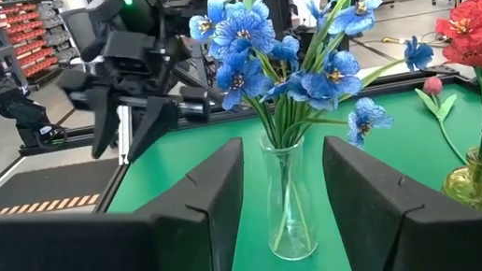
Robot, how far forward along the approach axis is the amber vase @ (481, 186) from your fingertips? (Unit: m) ~0.121m
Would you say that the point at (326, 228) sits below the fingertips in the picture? Yes
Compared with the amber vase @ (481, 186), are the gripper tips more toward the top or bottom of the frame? Top
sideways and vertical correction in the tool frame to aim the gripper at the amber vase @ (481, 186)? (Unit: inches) Right 7.5in and down 4.1in
